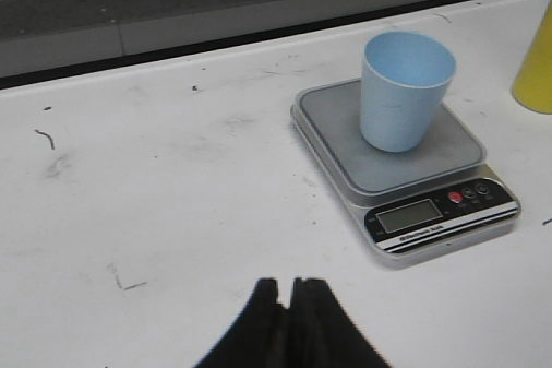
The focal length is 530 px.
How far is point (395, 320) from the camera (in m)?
0.41
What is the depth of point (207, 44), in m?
0.63
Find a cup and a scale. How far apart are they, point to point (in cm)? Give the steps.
Cup: pixel (409, 67), depth ≈ 46.4 cm
Scale: pixel (426, 202), depth ≈ 46.2 cm
Gap across the image ≈ 11.8 cm
Depth gap = 46.4 - 46.2 = 0.2 cm
Distance = sqrt(gap across the image^2 + depth gap^2) = sqrt(11.8^2 + 0.2^2) = 11.8 cm
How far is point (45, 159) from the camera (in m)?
0.49
